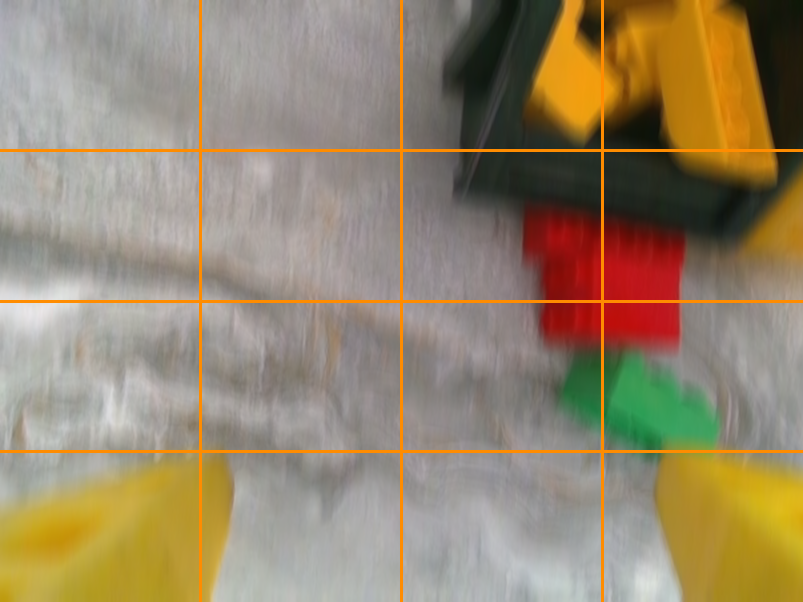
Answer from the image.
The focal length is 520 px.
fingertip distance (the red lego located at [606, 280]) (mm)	114
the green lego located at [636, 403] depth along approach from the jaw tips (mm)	76
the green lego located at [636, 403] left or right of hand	right
